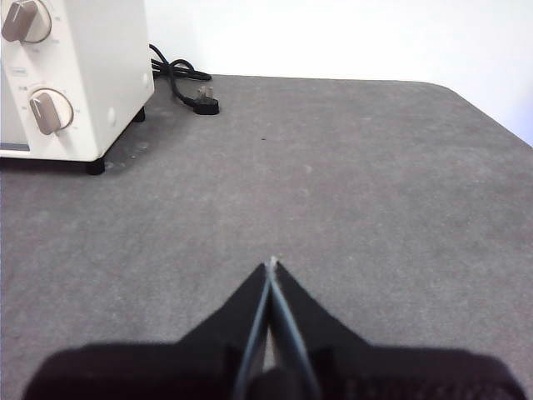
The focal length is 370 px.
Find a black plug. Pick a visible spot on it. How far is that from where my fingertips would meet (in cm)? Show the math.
Where the fingertips would meet: pixel (272, 271), depth ~ 13.4 cm
Black plug: pixel (206, 104), depth ~ 54.9 cm
Forward = object depth - fingertip depth = 54.9 - 13.4 = 41.5 cm
Right of the fingertips ~ -9.8 cm
Down from the fingertips ~ -16.4 cm
Total distance = sqrt(forward**2 + right**2 + down**2) = sqrt(41.5**2 + (-9.8)**2 + (-16.4)**2) = 45.7 cm
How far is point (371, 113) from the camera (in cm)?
59.8
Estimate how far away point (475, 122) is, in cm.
59.4
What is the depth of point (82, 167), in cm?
40.3
